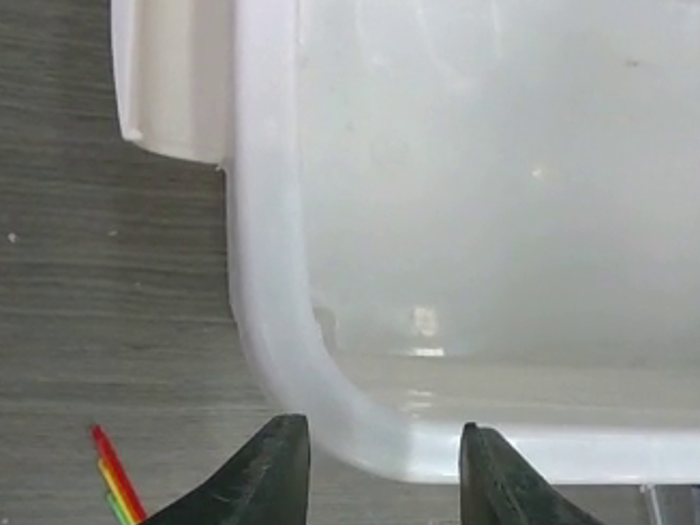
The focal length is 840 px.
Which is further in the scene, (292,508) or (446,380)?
(446,380)

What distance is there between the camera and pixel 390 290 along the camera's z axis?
369mm

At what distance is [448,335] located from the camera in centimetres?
37.5

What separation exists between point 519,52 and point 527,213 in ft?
0.25

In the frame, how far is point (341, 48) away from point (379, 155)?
4.9 cm

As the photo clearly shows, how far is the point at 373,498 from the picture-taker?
358 millimetres

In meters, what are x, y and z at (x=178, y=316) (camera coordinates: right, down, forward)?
(-0.069, 0.022, 0.342)

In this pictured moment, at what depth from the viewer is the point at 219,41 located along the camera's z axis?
7.66 inches

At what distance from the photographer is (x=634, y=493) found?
0.40 m

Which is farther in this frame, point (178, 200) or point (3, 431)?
point (178, 200)

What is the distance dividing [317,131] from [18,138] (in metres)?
0.12

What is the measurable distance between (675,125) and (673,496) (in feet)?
0.61

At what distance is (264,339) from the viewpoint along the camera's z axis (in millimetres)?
171

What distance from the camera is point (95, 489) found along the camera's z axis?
32.6 centimetres

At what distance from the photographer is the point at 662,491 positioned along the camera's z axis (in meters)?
0.40

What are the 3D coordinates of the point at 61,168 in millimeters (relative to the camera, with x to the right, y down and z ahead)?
(-112, -36, 335)

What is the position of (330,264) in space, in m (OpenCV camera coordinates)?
(-0.008, 0.002, 0.363)

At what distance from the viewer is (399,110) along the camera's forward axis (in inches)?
14.90

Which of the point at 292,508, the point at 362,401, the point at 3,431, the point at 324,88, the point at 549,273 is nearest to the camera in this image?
the point at 292,508

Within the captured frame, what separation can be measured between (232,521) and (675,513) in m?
0.37

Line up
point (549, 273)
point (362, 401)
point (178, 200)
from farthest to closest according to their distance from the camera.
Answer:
1. point (549, 273)
2. point (178, 200)
3. point (362, 401)

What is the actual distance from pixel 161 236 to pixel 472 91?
0.15m

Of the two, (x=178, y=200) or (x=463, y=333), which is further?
(x=463, y=333)
